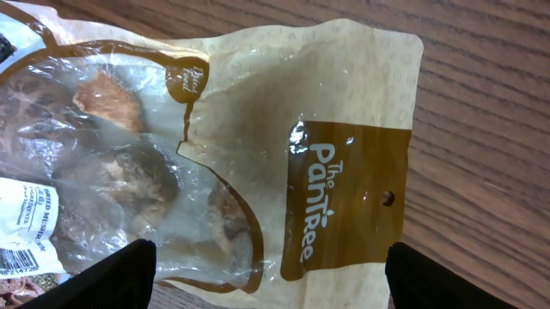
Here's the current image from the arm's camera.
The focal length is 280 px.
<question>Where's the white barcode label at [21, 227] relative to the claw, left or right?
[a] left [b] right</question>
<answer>a</answer>
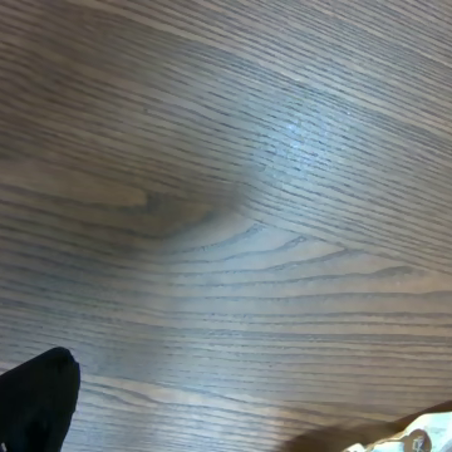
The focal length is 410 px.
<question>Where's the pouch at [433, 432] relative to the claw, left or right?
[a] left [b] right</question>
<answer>b</answer>
